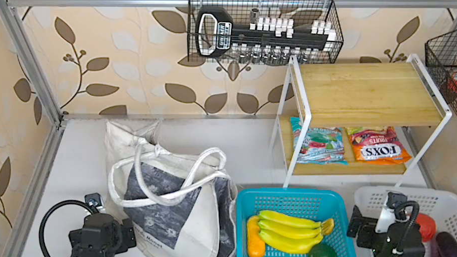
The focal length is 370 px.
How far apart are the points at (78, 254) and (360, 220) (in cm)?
58.6
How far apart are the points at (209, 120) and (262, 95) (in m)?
0.193
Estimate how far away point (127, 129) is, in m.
0.814
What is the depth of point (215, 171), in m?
0.796
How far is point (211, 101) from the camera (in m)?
1.217
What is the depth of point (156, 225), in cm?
85.2
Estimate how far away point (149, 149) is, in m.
0.814
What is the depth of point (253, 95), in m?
1.205
